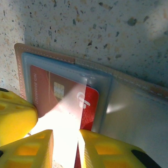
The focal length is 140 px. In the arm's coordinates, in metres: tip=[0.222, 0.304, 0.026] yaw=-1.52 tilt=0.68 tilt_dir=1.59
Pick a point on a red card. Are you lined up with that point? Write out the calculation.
Red card: pixel (53, 94)
Where the gripper would land if it went straight down: (72, 130)
Error right in the picture ≈ -0.017 m
Error up in the picture ≈ 0.025 m
Picture right, in the arm's axes = (cos(yaw), sin(yaw)) = (cos(-1.52), sin(-1.52)) = (0.051, -0.999)
Picture up, in the arm's axes = (-sin(yaw), cos(yaw)) = (0.999, 0.051)
Move = error right × picture right + error up × picture up = -0.017 × (0.051, -0.999) + 0.025 × (0.999, 0.051) = (0.024, 0.018) m
New position = tip + move = (0.222, 0.304) + (0.024, 0.018) = (0.246, 0.322) m
Distance to move = √(0.024² + 0.018²) = 0.030 m
Lined up (within 0.02 m)? 0.030 ≥ 0.02, so no
